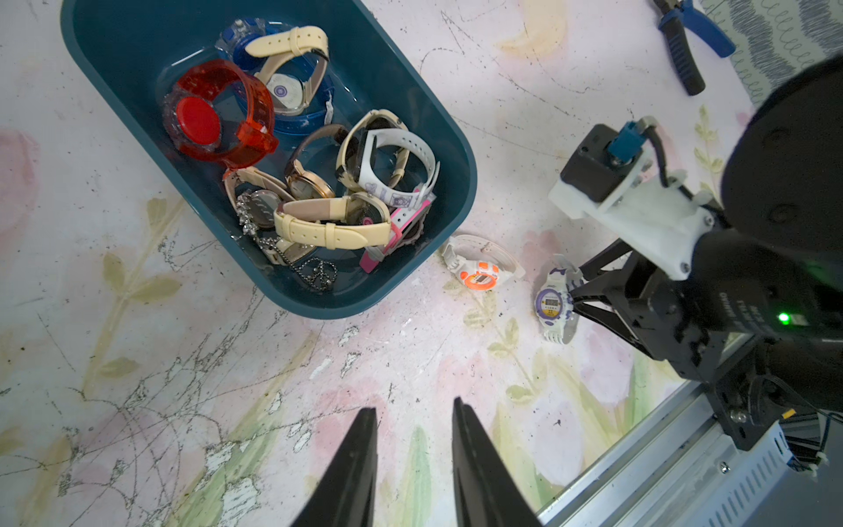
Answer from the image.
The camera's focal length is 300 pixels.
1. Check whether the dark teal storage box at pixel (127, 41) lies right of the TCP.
no
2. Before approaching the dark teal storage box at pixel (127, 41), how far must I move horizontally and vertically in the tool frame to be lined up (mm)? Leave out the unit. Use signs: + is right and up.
(-189, 119)
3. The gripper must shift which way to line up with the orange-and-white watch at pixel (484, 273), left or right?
right
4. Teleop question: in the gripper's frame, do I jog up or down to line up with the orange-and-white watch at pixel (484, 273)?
down
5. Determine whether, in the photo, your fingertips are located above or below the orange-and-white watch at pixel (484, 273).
below
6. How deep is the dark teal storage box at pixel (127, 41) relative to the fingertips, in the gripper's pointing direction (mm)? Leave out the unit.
171
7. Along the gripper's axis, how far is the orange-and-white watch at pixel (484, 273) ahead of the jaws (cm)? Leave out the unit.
14.2
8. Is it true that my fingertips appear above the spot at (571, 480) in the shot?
yes
